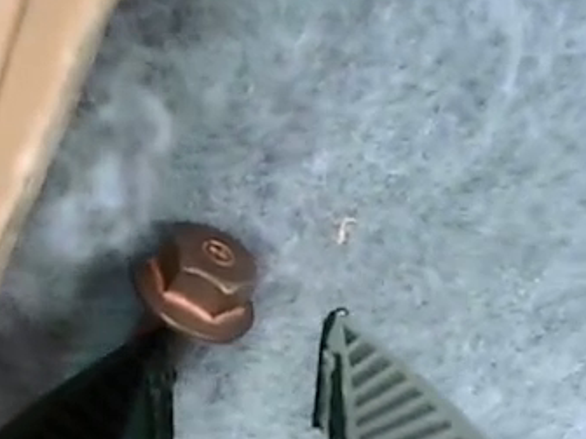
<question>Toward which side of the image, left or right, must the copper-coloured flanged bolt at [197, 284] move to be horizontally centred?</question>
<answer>right</answer>
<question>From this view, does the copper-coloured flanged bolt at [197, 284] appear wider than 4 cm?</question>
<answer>No.</answer>
